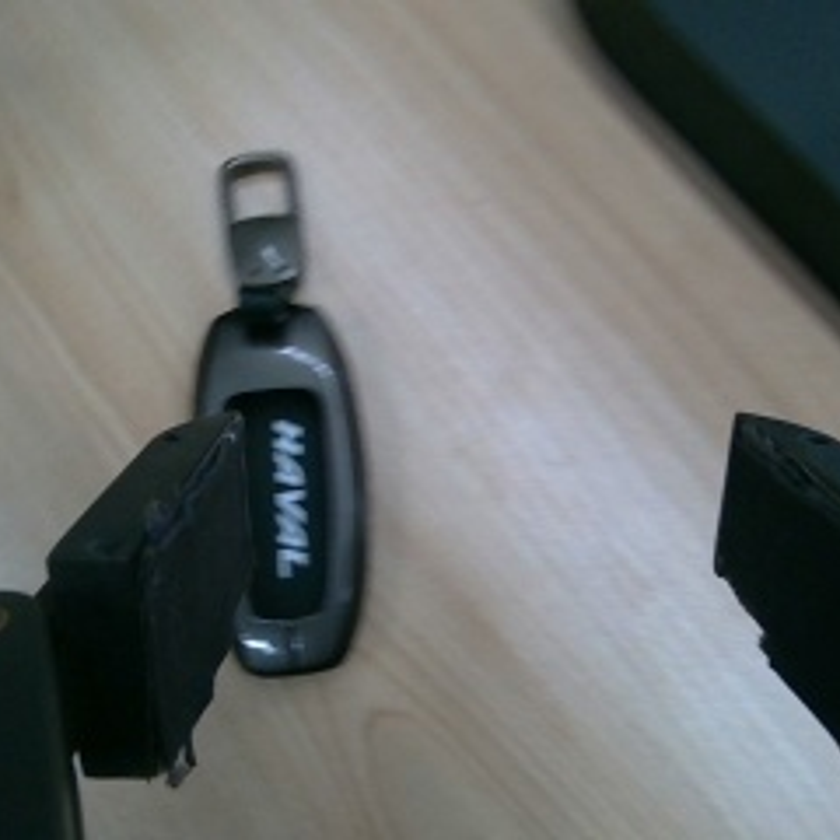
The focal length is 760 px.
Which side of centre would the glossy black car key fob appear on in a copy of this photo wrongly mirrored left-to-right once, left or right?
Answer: right
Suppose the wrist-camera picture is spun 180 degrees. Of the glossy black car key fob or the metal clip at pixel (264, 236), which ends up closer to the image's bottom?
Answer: the metal clip
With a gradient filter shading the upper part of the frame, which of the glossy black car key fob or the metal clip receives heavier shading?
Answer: the metal clip
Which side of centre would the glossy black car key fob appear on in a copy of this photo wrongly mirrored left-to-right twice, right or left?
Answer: left
